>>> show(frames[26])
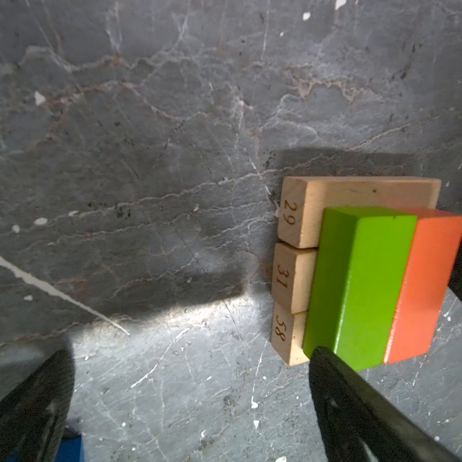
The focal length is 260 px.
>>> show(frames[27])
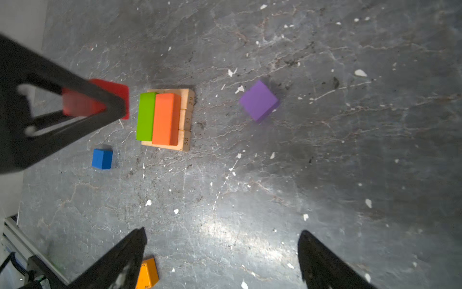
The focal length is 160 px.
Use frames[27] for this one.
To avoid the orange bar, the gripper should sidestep right.
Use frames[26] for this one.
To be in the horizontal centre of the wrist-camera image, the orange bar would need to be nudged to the left.
